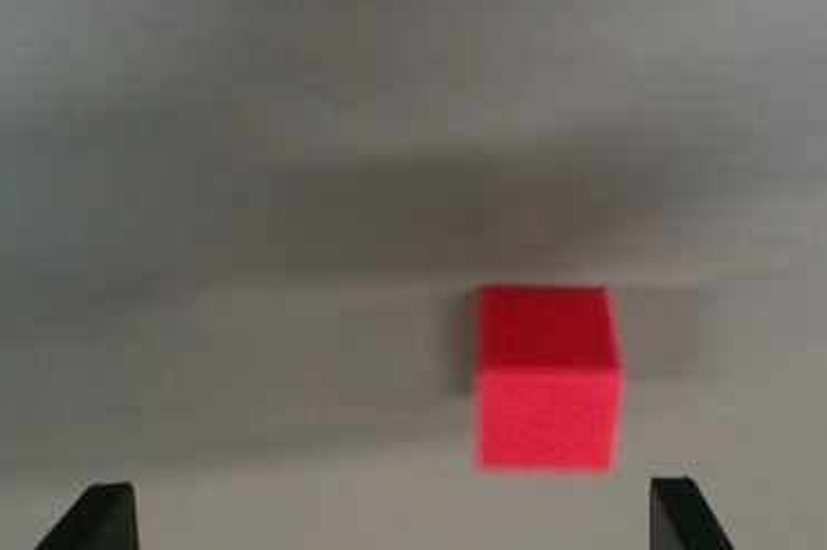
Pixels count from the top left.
How far should the jaws open to grab the cube in centimeters?
Roughly 3.5 cm
